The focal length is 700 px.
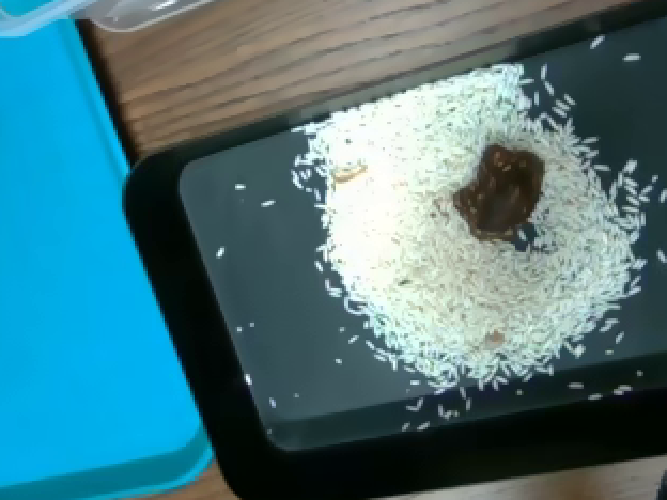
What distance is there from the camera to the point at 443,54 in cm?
31.1

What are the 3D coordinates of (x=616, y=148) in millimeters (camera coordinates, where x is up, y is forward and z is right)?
(44, 304, 123)

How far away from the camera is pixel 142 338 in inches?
14.76

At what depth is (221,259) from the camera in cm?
35.3

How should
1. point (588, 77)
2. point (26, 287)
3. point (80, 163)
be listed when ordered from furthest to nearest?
point (26, 287), point (80, 163), point (588, 77)

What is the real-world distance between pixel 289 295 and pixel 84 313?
0.118m

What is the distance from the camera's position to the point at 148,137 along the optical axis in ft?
1.133

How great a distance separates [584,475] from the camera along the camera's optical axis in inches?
13.75

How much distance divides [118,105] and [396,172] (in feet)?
0.468

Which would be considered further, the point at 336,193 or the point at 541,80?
the point at 336,193

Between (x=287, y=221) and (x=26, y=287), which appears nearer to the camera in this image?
(x=287, y=221)

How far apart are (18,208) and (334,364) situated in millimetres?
188

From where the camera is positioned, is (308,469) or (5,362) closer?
(308,469)

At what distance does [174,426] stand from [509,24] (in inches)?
10.67

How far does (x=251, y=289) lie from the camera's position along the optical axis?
354 millimetres

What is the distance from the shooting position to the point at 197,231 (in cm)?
35.1

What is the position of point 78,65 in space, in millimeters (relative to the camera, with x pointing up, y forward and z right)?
(89, 330, -123)

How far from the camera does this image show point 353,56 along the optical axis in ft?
1.041

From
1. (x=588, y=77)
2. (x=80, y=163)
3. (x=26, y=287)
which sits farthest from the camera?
(x=26, y=287)

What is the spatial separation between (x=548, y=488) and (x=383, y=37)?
238mm

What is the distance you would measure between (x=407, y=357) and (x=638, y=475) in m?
0.127

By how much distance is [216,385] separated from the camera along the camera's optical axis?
0.355 metres

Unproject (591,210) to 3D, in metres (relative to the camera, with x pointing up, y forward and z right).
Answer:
(0.018, 0.312, 0.115)
